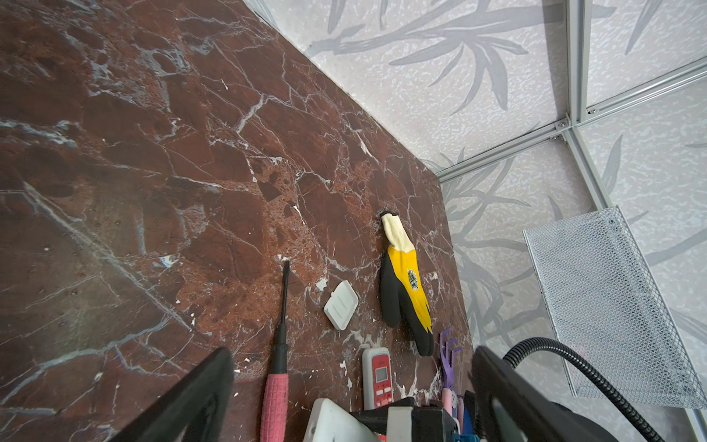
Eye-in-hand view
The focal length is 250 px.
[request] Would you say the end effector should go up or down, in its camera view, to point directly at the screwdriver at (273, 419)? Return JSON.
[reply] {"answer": "down"}
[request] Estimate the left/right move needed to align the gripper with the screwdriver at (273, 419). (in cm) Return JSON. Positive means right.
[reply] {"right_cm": -6.8}
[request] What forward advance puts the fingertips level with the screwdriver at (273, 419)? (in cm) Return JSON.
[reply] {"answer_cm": 6.2}
